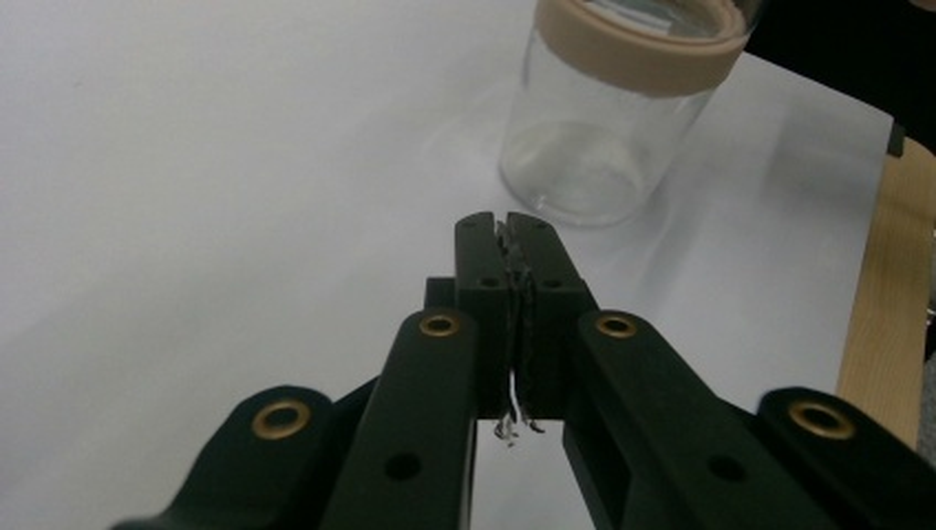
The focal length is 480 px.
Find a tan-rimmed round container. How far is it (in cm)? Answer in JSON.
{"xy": [628, 60], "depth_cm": 15.9}
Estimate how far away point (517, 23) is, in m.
0.347
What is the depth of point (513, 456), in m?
0.163
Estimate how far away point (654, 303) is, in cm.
21.1
